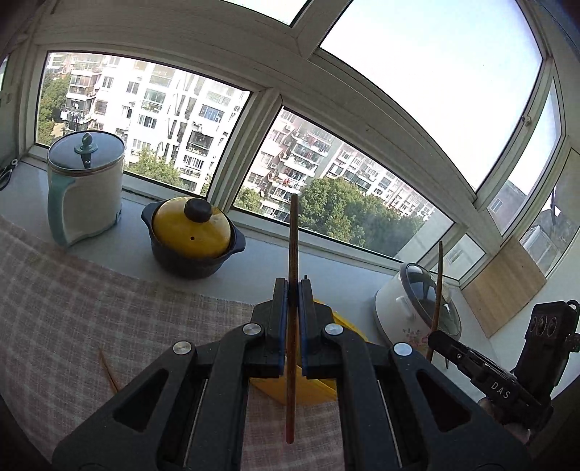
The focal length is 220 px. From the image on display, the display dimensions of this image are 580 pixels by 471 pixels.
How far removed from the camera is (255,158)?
1.608 feet

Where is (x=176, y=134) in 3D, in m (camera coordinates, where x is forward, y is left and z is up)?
(0.418, 0.254, 0.209)

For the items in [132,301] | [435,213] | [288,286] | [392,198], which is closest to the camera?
[288,286]

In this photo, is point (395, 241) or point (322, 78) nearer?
point (322, 78)

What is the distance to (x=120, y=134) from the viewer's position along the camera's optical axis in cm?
37.8

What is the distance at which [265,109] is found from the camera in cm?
38.0

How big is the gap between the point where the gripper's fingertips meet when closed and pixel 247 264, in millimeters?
366

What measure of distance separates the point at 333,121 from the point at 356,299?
0.453 meters

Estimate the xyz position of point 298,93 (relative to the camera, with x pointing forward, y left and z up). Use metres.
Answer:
(0.355, -0.014, 0.248)

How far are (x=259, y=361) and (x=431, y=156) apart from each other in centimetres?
59.9

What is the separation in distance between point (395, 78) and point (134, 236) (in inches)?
26.56

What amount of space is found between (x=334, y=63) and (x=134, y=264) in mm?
545

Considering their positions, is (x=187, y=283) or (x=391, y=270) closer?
(x=187, y=283)

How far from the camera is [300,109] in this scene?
40.2cm

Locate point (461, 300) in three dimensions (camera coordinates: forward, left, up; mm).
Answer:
(1059, -1078, -456)

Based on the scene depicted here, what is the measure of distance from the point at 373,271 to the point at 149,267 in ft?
2.250

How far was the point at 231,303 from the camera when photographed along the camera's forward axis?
1.247 ft

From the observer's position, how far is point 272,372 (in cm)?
6.5

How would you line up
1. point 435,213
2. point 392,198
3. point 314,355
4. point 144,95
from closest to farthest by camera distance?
point 314,355
point 144,95
point 392,198
point 435,213

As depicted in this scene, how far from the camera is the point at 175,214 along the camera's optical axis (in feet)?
1.114

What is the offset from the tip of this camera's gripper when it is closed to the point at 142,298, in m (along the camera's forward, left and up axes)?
(0.159, 0.239, -0.077)

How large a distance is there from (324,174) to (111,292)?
1.730 feet

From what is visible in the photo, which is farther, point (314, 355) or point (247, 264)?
point (247, 264)

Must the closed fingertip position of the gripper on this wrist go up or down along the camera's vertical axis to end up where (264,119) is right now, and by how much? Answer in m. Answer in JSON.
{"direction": "up", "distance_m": 0.248}

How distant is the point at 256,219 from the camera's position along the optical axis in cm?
58.7

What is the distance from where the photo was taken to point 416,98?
438mm

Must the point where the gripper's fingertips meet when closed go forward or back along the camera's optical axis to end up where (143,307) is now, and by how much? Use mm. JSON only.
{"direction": "forward", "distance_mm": 149}
